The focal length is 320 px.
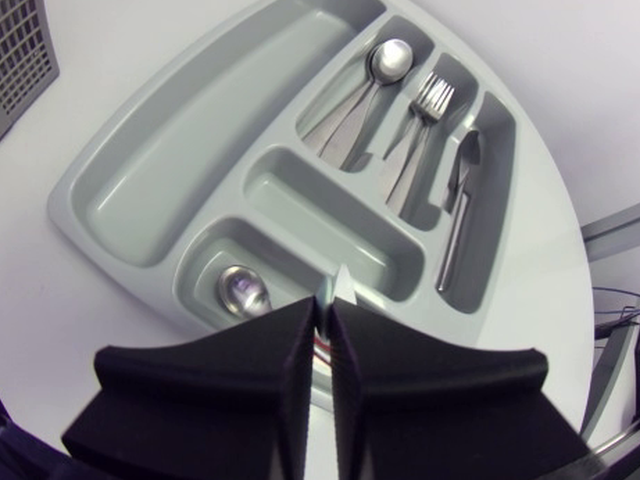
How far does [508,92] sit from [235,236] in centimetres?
53.0

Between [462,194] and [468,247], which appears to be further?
[462,194]

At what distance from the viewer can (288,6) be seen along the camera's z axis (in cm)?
23.1

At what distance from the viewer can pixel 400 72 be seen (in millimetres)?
293

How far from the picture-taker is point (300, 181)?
19.9cm

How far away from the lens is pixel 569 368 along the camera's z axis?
31.6 centimetres

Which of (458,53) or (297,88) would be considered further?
(458,53)

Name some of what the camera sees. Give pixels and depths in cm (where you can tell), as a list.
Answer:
- steel fork [435, 96]: 30.1 cm
- steel spoon [388, 57]: 28.3 cm
- steel knife [457, 211]
- small spoon [238, 289]: 17.8 cm

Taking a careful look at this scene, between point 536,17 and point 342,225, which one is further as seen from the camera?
point 536,17

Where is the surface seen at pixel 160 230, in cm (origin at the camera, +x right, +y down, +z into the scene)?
(-10.1, -0.5, 18.2)

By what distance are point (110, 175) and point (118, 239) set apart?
0.04m

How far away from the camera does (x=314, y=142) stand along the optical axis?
0.24 m

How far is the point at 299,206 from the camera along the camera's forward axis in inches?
8.33

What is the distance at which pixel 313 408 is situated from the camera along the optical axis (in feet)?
0.62

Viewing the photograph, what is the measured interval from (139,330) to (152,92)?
0.14 meters

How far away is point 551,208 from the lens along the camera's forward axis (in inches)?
15.18

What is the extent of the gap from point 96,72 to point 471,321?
1.160 feet

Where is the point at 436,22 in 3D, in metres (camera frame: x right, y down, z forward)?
(0.197, -0.365, 0.415)
